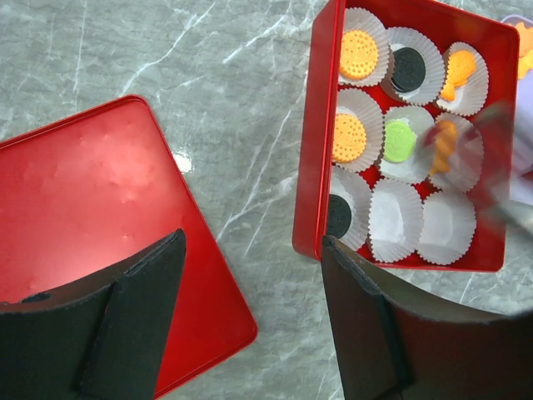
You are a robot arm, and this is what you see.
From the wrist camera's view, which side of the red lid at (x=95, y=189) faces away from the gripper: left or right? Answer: Left
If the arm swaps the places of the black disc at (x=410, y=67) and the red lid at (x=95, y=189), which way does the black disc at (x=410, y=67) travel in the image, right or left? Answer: Left
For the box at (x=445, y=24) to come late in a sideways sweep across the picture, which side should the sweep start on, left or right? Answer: Left
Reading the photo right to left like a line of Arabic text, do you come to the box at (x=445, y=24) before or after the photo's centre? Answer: Before
